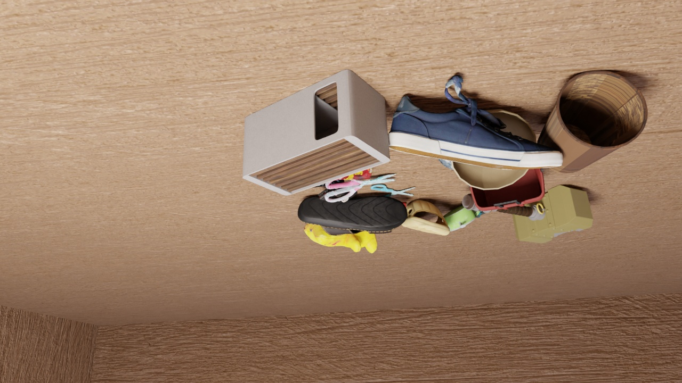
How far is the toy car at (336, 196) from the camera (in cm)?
115.1
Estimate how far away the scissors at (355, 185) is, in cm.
111.5
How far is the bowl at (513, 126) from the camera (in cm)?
89.5
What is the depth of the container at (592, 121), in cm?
83.1
